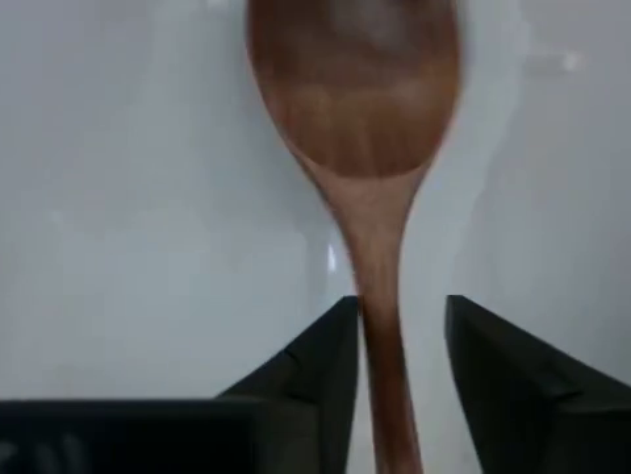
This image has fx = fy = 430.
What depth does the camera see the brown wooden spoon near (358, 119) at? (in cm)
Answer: 10.1 cm
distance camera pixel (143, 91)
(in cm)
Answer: 12.4 cm
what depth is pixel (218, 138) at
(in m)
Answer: 0.131 m
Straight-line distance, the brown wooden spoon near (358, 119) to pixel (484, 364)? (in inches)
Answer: 2.4 in
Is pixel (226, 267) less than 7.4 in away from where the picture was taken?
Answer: yes
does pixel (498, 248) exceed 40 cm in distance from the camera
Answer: no
